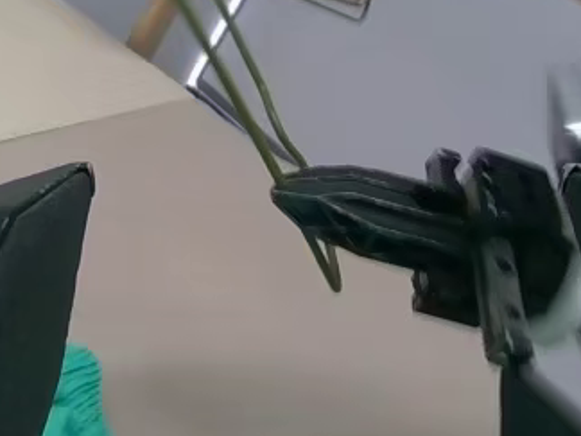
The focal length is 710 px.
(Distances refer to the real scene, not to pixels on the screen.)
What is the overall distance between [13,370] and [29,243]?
0.01m

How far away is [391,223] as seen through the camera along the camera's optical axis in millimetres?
252

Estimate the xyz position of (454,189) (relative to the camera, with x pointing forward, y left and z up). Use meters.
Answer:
(0.264, -0.060, 0.011)

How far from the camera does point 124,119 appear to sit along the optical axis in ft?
1.98

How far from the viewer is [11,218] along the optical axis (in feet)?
0.25

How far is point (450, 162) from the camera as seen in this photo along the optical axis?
27.6 cm

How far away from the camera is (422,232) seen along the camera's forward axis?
9.93 inches

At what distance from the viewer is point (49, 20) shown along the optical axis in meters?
0.71

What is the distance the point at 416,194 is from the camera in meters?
0.26

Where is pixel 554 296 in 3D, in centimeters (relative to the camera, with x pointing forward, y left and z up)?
(24.8, -9.0, -2.7)

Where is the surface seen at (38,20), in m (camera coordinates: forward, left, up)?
(0.691, 0.258, 0.201)

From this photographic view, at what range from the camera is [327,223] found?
25.8 cm

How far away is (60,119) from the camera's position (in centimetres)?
53.8
